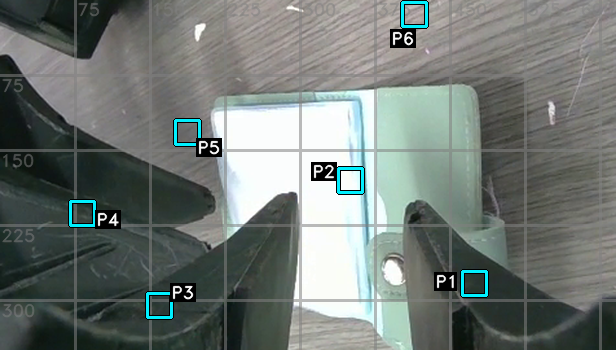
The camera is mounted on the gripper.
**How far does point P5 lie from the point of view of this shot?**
12.4 inches

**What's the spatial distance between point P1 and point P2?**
5.0 inches

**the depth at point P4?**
8.1 inches

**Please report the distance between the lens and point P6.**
8.6 inches

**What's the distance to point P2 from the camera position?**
8.4 inches

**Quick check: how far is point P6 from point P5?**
5.9 inches

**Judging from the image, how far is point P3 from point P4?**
5.4 inches

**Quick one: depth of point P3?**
3.2 inches

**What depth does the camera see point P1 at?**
3.4 inches

